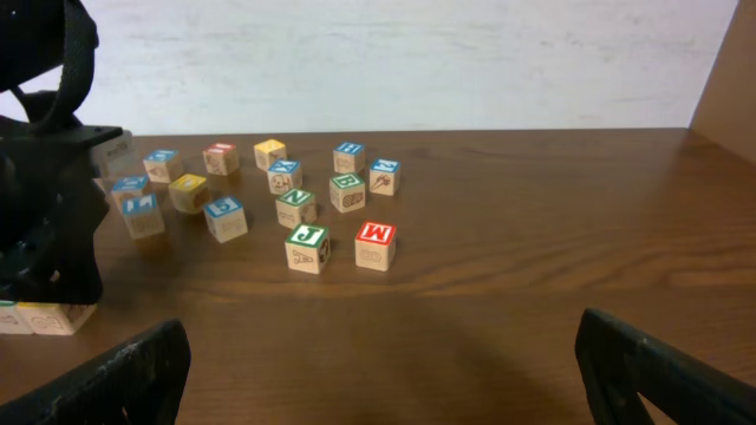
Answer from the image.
Q1. Looking down the gripper's axis, how far ahead of the tips is the B-sided cube seen at <308, 242>? In centimeters, please. Leave out the unit.
A1. 21.4

Q2. What is the lateral distance, with direction, from the gripper tips to the B-sided cube seen at <308, 242>? In centimeters, please. Leave out the unit. Count right as positive.
A2. -5.7

